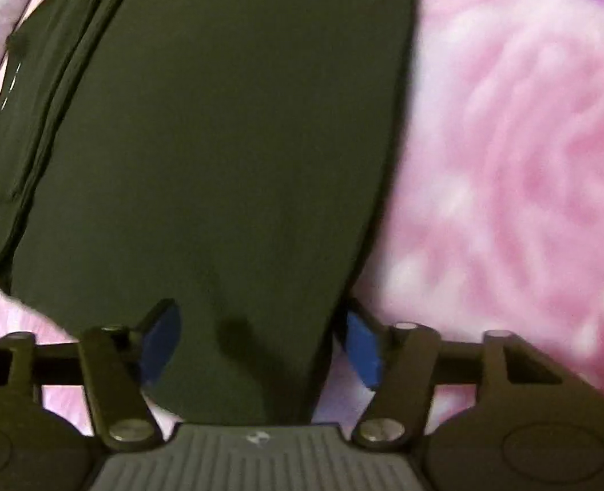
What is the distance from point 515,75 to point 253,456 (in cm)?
14.2

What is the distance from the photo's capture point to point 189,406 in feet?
0.565

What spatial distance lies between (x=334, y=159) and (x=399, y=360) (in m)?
0.097

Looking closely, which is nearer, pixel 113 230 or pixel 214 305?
pixel 214 305

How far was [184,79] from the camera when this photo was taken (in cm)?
22.6

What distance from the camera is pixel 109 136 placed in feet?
0.857

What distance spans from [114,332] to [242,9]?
0.199m

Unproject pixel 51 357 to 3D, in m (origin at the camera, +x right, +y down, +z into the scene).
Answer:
(-0.058, 0.028, 0.084)

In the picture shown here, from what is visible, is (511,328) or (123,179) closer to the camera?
(511,328)

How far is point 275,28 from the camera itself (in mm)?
200

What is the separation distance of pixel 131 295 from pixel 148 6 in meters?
0.229

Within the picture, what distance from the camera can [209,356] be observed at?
0.173 meters

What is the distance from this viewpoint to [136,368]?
0.095 meters

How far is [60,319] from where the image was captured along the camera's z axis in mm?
246

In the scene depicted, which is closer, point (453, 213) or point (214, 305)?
point (453, 213)

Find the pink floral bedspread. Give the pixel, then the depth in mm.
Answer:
(552, 161), 116 mm

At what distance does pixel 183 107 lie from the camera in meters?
0.219

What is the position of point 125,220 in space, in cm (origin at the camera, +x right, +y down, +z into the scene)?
(-10.0, -1.3, 22.4)

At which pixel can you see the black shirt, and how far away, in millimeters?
(243, 86), 198 millimeters
